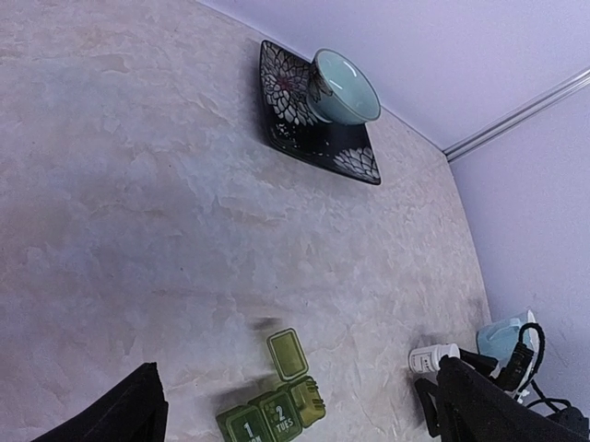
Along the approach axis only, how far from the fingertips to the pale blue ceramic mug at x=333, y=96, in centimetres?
32.8
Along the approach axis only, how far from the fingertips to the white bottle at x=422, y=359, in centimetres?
18.4
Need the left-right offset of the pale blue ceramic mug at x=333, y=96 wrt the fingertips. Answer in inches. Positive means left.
-1.7
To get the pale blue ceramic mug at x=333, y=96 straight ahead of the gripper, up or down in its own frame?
up
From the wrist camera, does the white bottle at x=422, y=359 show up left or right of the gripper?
right
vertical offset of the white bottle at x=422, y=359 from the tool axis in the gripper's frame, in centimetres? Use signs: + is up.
-22.4
